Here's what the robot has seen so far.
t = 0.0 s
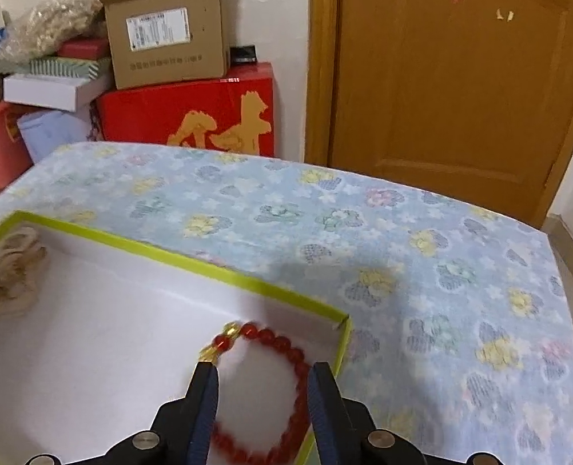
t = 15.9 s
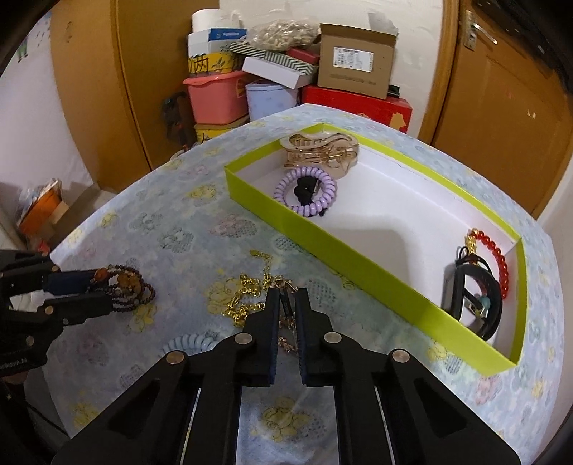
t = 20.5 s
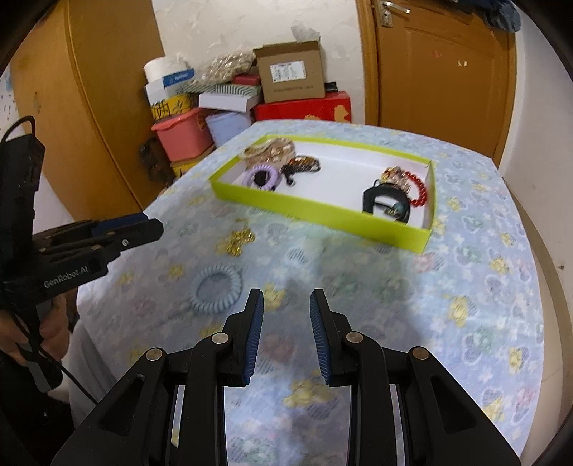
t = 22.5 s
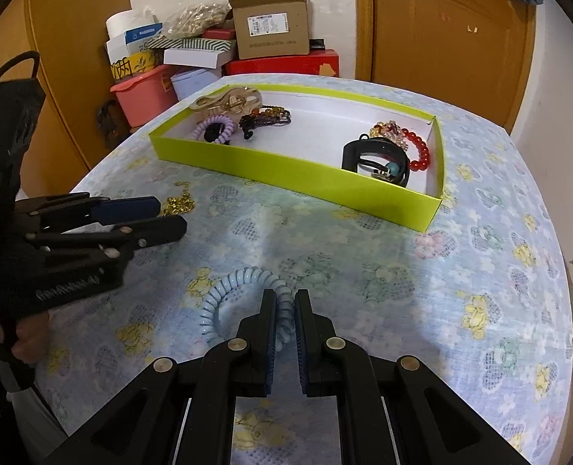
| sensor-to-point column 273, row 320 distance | 9.4cm |
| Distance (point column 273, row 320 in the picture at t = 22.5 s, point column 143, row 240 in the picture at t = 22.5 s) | 9.0cm |
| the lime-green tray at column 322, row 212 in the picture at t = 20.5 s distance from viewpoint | 21.6cm |
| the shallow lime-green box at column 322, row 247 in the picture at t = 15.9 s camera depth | 14.0cm |
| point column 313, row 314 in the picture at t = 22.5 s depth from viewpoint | 9.7cm |
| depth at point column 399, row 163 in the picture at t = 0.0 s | 96.3cm |
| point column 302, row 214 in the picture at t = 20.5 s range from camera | 23.6cm |
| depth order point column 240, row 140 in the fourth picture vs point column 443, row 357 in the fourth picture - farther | Point column 240, row 140 in the fourth picture |
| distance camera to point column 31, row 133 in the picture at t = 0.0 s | 60.4cm |
